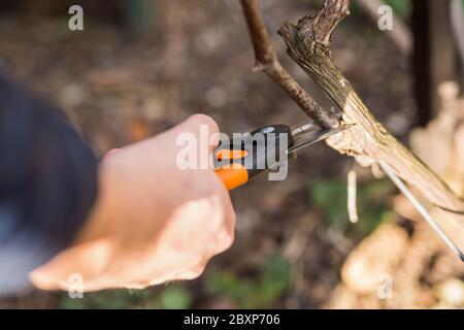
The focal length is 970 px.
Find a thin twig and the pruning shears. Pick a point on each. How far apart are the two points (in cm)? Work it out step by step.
Thin twig: pixel (352, 197), depth: about 70.9 cm
Pruning shears: pixel (264, 151), depth: about 64.3 cm
Difference across the image: about 7.4 cm
Depth difference = 70.9 - 64.3 = 6.6 cm
Distance = sqrt(difference across the image^2 + depth difference^2) = sqrt(7.4^2 + 6.6^2) = 9.9 cm
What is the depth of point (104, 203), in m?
0.55
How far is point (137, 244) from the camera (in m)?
0.57
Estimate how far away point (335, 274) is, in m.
0.98
